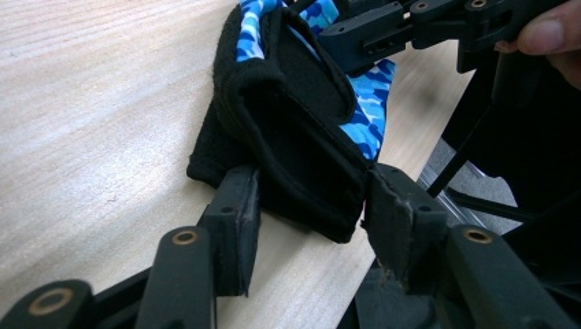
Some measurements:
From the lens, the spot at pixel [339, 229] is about 12 cm away.
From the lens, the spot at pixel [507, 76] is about 17 cm away.
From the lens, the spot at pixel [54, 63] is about 10 cm away.
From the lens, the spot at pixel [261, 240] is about 11 cm away.
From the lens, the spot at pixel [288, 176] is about 10 cm away.
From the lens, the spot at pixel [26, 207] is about 8 cm away.
